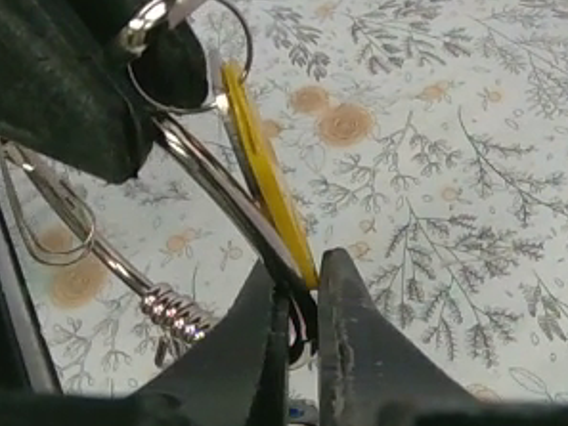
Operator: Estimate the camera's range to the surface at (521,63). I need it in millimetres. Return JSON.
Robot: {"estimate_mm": 507}
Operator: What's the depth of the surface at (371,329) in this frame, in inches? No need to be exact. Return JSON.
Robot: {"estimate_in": 4}
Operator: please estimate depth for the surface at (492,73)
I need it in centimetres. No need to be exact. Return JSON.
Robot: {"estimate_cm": 51}
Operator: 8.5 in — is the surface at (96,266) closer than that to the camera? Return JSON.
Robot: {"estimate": false}
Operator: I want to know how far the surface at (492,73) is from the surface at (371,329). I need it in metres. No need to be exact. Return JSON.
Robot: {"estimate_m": 0.44}
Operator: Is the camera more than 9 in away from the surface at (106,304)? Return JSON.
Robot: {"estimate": true}
